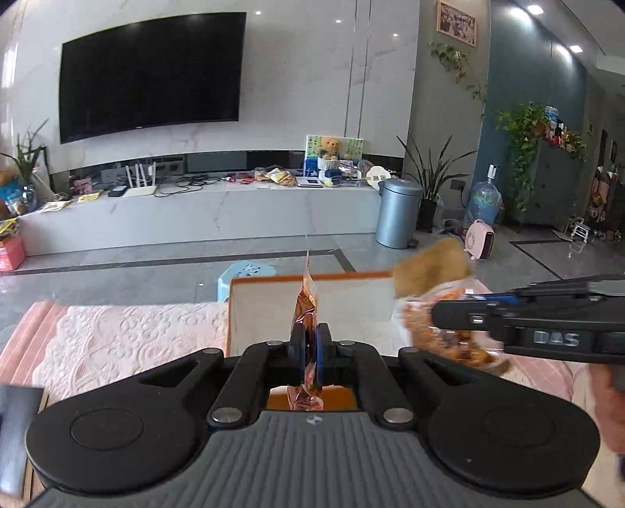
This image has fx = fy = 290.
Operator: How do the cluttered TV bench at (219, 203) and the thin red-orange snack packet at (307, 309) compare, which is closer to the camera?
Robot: thin red-orange snack packet
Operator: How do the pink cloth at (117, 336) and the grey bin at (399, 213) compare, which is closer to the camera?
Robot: pink cloth
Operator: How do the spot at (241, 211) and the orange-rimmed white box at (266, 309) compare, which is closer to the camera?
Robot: orange-rimmed white box at (266, 309)
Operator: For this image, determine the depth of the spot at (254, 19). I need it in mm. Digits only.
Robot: 1239
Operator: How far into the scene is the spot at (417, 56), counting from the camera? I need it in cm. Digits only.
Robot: 160.3
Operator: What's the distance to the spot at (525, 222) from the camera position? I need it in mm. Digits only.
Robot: 2236
